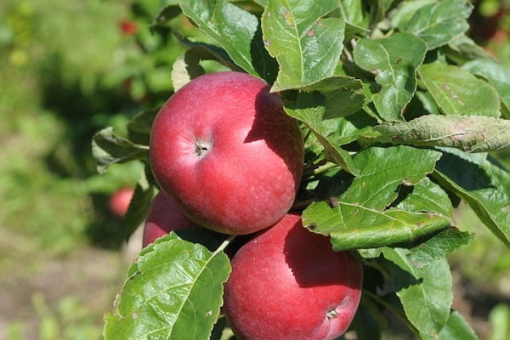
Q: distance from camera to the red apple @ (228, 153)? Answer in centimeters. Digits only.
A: 49.3
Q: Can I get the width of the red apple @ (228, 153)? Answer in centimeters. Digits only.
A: 7.5
